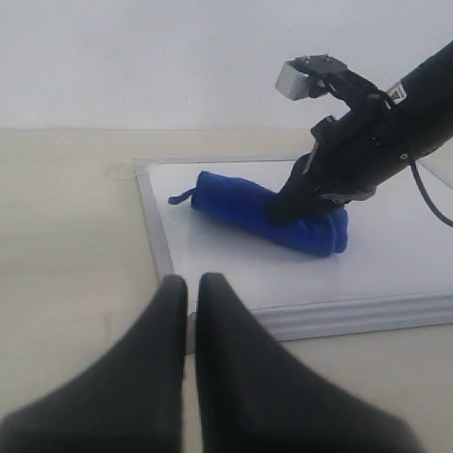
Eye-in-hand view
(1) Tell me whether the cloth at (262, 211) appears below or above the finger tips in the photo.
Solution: above
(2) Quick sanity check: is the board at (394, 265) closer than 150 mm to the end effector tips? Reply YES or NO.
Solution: NO
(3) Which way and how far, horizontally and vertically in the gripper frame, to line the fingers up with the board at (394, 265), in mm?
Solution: right by 186 mm / down by 134 mm
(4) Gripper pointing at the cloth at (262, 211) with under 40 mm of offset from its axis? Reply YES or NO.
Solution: NO
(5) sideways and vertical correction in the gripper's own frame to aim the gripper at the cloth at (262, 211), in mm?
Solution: right by 63 mm / down by 89 mm
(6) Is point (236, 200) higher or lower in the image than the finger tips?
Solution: higher
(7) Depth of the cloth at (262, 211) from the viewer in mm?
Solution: 443 mm
